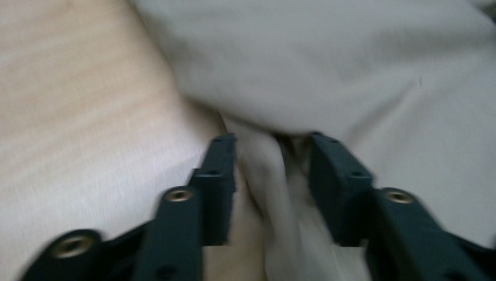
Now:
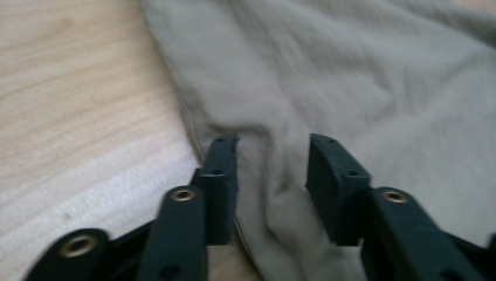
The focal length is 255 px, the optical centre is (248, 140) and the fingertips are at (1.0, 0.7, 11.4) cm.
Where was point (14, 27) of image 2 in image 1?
[26, 3]
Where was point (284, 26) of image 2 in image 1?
out of view
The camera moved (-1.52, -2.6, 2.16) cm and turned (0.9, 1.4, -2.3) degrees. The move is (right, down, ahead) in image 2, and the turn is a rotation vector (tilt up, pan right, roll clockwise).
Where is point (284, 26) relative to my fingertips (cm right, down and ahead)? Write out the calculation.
In image 1: out of view, so can't triangulate
Estimated depth ≈ 15.5 cm
Right of the camera = (x - centre x) × depth / focal length = (284 - 248) × 15.5 / 255 = 2.2 cm
Down from the camera = (y - centre y) × depth / focal length = (26 - 140) × 15.5 / 255 = -6.9 cm
From the fingertips = (right, down, depth) - fingertips = (2.2, -6.9, 15.5) - (1.0, 0.7, 11.4) = (1.2, -7.6, 4.1) cm
Is that point where the fingertips would close? no
